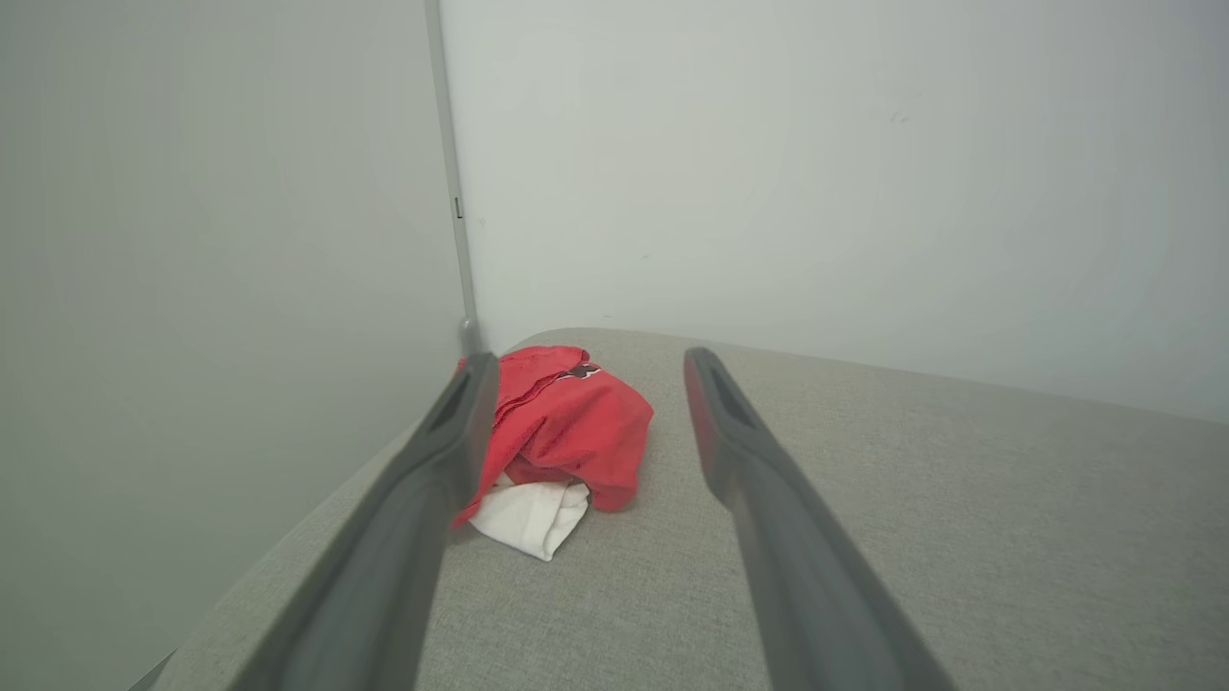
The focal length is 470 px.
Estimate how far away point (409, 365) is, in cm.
78.7
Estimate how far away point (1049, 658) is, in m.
0.213
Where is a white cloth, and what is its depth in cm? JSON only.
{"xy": [526, 516], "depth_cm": 29.1}
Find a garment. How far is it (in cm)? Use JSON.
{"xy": [573, 416], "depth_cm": 30.8}
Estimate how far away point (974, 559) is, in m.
0.265
